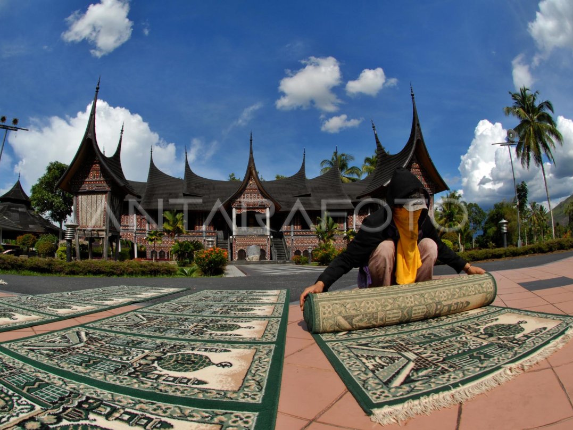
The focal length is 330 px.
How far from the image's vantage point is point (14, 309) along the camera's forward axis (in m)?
3.59

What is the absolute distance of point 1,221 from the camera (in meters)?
24.6

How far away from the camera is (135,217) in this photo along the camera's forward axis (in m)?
20.6

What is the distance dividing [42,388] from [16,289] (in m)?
5.65

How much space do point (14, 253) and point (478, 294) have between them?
29.5 meters

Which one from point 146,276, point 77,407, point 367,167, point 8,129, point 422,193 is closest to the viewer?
point 77,407

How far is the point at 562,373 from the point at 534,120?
1064 inches

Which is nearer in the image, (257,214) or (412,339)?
(412,339)

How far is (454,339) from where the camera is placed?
2.10 m

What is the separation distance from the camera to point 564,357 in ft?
5.68

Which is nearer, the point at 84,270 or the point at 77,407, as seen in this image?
the point at 77,407

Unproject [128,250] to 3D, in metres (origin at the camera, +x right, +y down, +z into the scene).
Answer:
(-9.95, 2.26, 20.25)

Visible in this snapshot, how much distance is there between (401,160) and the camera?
62.9 ft

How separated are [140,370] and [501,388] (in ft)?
5.73

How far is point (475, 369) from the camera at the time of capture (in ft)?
5.32

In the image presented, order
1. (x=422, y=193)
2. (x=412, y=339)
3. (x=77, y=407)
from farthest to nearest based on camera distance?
(x=422, y=193) → (x=412, y=339) → (x=77, y=407)

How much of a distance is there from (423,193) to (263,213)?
1936 centimetres

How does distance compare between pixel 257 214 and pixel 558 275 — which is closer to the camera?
pixel 558 275

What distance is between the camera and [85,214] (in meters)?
16.9

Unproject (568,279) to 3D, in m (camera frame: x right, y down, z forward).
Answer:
(3.61, 0.82, 4.30)

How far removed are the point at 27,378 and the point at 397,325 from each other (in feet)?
7.67

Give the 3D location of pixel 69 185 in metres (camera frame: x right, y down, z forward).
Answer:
(-11.69, -1.56, 17.22)

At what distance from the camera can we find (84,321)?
308 cm
